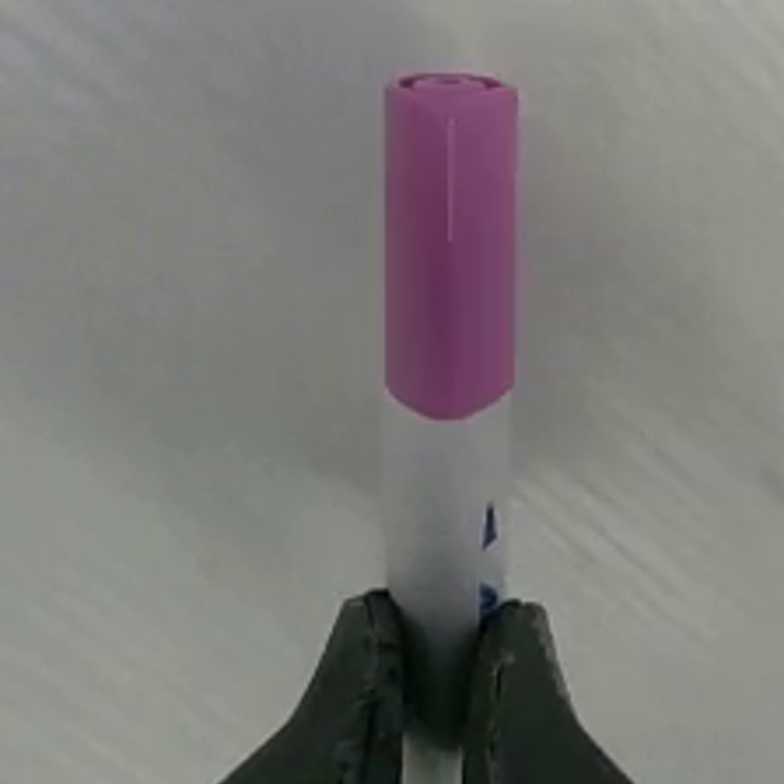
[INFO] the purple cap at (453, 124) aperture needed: 11 mm.
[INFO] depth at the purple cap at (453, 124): 116 mm.
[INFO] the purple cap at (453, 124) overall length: 31 mm.
